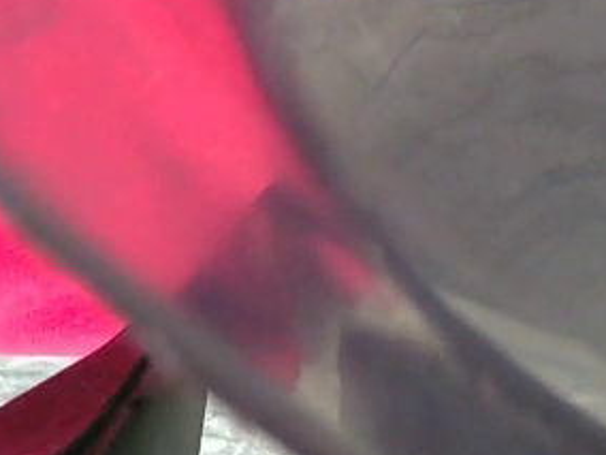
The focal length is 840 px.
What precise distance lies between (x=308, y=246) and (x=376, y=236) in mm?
12

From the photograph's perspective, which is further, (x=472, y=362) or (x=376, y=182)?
(x=472, y=362)

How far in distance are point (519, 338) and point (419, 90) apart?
54 mm

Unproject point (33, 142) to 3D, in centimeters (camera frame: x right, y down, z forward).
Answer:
(-4.6, -1.5, 14.2)

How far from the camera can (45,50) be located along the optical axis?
4.98 inches

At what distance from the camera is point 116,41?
122mm

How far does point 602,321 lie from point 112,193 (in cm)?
8.6

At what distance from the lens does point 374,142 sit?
125 millimetres

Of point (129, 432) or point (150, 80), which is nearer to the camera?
point (129, 432)

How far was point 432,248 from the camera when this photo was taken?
13.8 centimetres

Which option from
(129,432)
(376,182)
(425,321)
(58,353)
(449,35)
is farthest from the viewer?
(58,353)

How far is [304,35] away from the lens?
0.376ft

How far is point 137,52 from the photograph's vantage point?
0.122m

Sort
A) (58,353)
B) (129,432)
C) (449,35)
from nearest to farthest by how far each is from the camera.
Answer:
(129,432), (449,35), (58,353)

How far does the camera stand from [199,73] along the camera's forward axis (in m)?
0.123

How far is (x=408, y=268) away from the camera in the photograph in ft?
0.466

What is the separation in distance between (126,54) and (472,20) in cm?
5.0

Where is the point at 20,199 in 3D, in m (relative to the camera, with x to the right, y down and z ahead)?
(-0.051, -0.005, 0.153)

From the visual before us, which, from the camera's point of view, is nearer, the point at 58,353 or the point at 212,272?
the point at 212,272

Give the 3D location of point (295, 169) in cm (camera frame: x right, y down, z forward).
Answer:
(-0.1, -0.9, 13.2)

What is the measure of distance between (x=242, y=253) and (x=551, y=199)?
0.176 feet

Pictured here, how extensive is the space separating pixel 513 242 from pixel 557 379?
1.38 inches

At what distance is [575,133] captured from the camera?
11.7 centimetres
